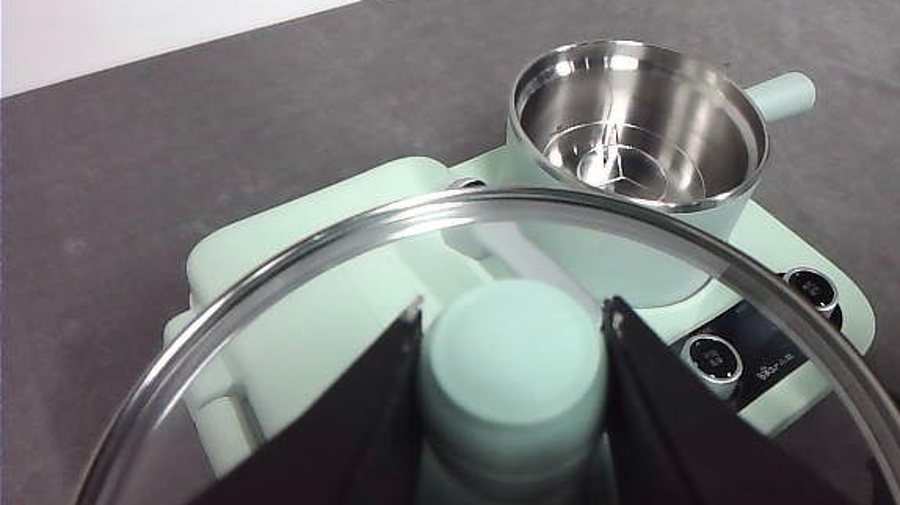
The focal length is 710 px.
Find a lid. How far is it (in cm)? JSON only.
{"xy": [314, 298], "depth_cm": 37.9}
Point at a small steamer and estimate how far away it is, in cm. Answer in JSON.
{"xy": [637, 146], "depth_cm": 48.8}
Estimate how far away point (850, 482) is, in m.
0.414
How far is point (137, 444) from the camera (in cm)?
13.7
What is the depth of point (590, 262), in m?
0.400
